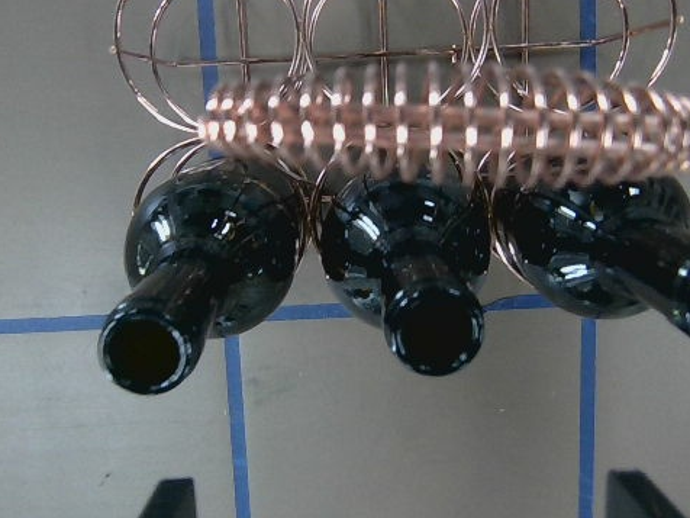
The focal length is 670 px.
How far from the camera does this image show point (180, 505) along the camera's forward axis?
13.4 cm

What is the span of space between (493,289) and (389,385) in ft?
0.312

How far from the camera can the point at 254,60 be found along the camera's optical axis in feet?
1.362

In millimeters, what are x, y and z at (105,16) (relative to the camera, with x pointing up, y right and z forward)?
(151, -149, 415)

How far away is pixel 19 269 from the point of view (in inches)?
17.56

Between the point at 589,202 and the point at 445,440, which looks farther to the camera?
the point at 445,440

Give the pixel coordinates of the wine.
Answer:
(405, 237)

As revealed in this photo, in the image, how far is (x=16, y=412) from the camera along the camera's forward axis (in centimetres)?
46.5

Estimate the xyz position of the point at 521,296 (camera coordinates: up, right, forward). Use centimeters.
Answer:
(-2.5, 11.6, 44.6)

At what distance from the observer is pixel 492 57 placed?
1.356ft

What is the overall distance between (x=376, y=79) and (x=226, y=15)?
100 mm

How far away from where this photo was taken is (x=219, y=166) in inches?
11.35

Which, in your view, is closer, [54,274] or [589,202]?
[589,202]

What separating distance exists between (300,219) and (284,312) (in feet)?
0.512

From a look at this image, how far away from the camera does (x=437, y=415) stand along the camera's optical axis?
0.462 metres

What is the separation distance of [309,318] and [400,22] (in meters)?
0.198

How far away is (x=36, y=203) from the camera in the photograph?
17.23 inches

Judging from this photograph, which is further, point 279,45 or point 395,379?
point 395,379

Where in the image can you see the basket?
[460,124]
